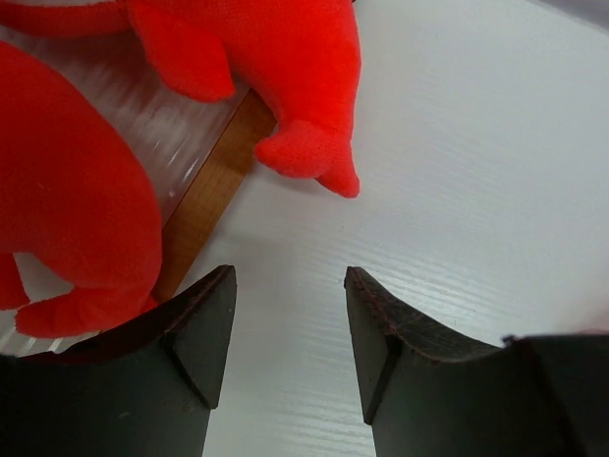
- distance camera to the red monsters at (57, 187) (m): 0.121
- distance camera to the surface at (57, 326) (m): 0.158
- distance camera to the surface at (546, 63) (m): 0.239
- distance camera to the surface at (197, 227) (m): 0.182
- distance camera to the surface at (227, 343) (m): 0.132
